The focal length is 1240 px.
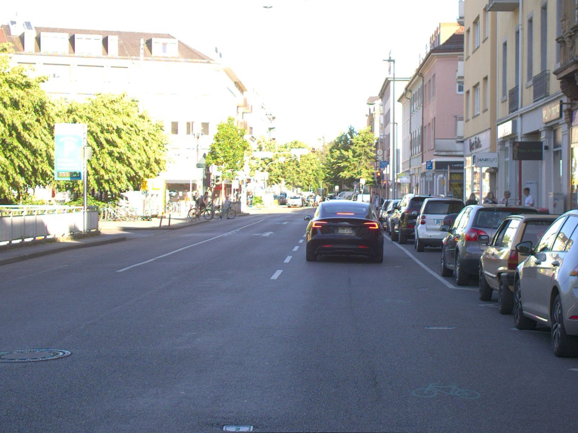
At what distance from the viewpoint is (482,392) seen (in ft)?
31.5

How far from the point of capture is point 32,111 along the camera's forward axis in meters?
55.4

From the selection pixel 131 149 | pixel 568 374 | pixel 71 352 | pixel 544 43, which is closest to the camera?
pixel 568 374

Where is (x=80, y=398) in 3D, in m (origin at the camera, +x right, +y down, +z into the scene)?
(-1.52, 1.32, 9.05)

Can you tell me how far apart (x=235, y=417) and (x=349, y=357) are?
126 inches

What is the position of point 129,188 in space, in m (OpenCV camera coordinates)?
(-8.84, -1.55, 68.77)

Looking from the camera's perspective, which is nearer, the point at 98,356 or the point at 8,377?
the point at 8,377

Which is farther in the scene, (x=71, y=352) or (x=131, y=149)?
(x=131, y=149)

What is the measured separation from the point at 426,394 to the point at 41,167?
51.7 m

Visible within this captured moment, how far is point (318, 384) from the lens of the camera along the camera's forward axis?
991 cm

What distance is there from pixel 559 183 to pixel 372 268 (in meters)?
15.4

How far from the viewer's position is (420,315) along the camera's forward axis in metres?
15.6

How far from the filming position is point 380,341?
1277cm

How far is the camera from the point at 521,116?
47.3 meters

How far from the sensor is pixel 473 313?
53.3ft

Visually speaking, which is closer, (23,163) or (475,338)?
(475,338)

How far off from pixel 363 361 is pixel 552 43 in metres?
30.9

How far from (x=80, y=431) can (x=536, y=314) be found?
737 cm

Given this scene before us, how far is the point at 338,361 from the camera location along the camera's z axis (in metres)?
11.1

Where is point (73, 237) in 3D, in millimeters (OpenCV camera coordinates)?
(-6467, 642, 37152)

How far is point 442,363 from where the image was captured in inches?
441

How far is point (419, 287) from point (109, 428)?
12929 millimetres

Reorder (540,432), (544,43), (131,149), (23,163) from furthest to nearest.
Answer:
1. (131,149)
2. (23,163)
3. (544,43)
4. (540,432)
